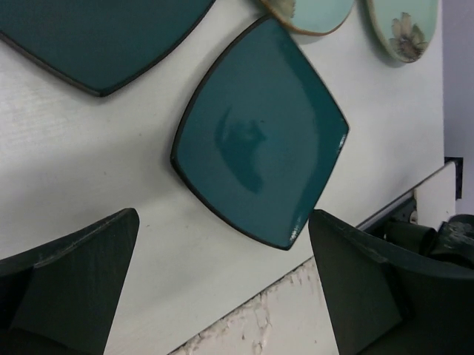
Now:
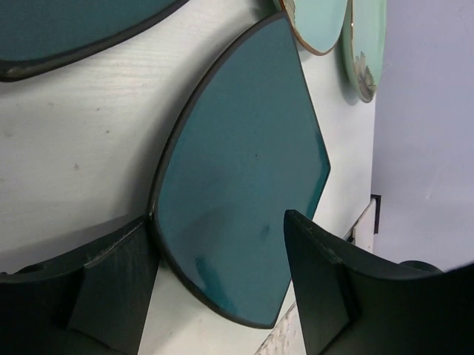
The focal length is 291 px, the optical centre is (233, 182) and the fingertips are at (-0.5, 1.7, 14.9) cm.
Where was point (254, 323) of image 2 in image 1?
[268, 242]
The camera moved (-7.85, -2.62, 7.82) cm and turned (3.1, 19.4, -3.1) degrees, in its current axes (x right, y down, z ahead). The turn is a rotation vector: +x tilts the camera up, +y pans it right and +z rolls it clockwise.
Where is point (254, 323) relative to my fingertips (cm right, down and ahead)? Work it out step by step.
In image 1: (268, 242)
Lens distortion: small
With the camera's turn undone = (268, 242) rotated by (-3.1, -19.4, 3.1) degrees = (164, 259)
Shift in x = 164 - 254 = -90 px
Pixels from centre = 164 - 233 = -69 px
Depth = (focal length · move right - pixels from centre · move ahead) / shift = (291 · (-7.85) - (-69) · 7.82) / (-90) = (-2284.35 - (-539.58)) / (-90) = -1744.77 / (-90) = 19.4 cm
Right of the camera = (x - centre x) · depth / focal length = (254 - 233) · 19.4 / 291 = 1.4 cm
Down from the camera = (y - centre y) · depth / focal length = (323 - 182) · 19.4 / 291 = 9.4 cm
Offset = (right, down, depth) - fingertips = (1.4, 9.4, 19.4) - (-0.5, 1.7, 14.9) = (1.9, 7.7, 4.5) cm
Is that point where the fingertips would close? no
